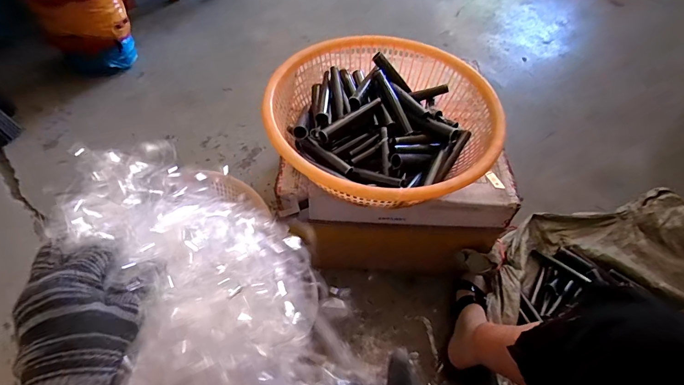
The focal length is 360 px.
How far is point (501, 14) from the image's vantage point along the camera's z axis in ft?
4.961

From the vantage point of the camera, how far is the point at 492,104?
2.106ft

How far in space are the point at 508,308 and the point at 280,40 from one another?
3.729 ft

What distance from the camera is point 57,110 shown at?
1141mm

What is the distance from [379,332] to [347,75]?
55.0 cm

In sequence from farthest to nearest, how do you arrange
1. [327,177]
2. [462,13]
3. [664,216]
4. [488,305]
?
[462,13] > [664,216] > [488,305] > [327,177]

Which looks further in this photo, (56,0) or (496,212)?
(56,0)

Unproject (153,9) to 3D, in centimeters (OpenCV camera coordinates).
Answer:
(-80.0, -77.5, 152.5)

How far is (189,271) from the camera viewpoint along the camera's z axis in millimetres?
287

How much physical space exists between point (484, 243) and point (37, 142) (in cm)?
126.1

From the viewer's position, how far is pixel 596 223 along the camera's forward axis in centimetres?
95.7

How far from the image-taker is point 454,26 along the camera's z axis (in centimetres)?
160.9

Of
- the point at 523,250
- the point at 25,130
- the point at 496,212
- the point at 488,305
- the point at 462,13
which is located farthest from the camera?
the point at 462,13

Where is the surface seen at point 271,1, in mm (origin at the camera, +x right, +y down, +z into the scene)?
(-294, -800, 1515)

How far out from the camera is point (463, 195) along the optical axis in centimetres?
67.8

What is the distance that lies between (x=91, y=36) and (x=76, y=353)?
1.224 m

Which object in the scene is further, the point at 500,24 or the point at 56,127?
the point at 500,24

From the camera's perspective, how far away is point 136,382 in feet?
0.791

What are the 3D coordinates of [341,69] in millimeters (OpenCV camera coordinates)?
(-2, -257, 758)

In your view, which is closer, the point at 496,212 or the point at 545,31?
the point at 496,212

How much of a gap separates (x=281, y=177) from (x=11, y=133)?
3.111 feet

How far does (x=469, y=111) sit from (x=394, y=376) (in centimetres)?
51.8

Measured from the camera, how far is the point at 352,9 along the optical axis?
61.45 inches
